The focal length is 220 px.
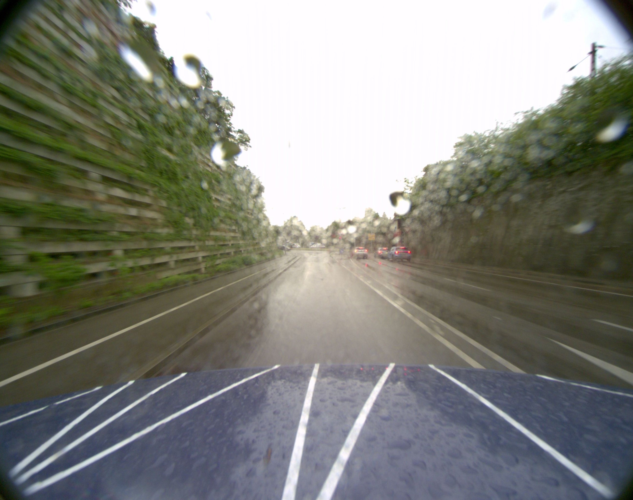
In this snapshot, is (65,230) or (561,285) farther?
(561,285)

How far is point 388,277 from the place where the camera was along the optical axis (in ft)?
38.5

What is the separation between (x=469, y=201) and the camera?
1729 cm

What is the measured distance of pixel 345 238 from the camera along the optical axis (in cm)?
6356

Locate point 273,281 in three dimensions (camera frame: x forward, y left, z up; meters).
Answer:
(10.65, 2.10, -1.40)

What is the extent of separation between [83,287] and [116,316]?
180 cm

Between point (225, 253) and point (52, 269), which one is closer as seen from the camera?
point (52, 269)

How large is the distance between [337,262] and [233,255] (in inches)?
395

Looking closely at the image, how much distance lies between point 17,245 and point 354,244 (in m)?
60.3

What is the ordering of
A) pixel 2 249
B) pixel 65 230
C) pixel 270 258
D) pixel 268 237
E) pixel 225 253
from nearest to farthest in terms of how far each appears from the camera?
pixel 2 249, pixel 65 230, pixel 225 253, pixel 270 258, pixel 268 237

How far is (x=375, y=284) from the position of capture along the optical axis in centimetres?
966

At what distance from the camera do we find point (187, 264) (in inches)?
434

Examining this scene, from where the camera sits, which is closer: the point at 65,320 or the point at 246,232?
the point at 65,320

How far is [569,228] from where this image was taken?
945cm

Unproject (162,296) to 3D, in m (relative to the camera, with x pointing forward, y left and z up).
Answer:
(6.81, 4.77, -1.35)

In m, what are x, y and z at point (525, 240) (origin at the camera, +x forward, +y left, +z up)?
(11.54, -10.76, 0.64)

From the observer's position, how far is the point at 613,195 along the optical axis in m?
8.16

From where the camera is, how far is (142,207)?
846 cm

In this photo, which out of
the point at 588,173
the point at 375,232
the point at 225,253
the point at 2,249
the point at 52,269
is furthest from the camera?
the point at 375,232

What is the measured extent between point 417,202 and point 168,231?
76.5 ft

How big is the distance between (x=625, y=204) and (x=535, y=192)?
407cm

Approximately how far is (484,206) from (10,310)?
21.2 metres

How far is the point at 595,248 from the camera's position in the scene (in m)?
8.37
